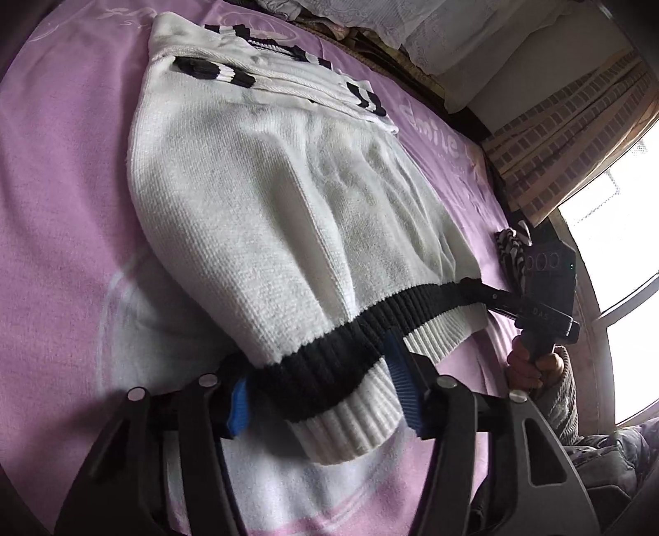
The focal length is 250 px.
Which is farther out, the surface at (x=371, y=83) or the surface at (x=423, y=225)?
The surface at (x=371, y=83).

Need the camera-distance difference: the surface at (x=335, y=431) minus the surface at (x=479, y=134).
-68.4 centimetres.

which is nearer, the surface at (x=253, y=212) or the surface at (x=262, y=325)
The surface at (x=262, y=325).

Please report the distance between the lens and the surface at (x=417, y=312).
15.3 centimetres.

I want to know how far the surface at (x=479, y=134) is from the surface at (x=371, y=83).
66.8 centimetres.

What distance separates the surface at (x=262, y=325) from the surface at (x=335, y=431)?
5.3 centimetres.

